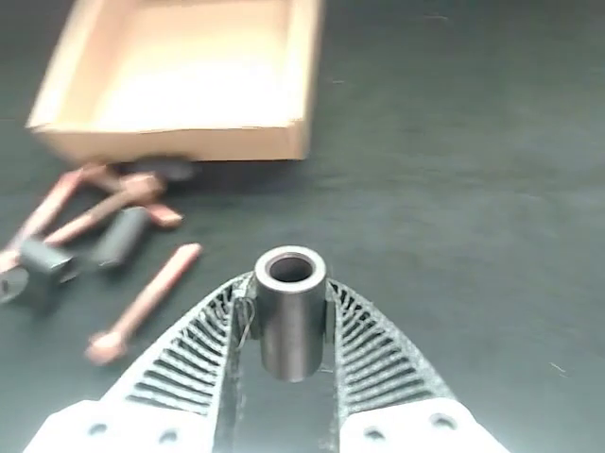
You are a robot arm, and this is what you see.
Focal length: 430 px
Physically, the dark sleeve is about 4.2 centimeters in length.
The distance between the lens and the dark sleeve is 11.5 centimeters.
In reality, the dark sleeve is 1.9 centimeters wide.
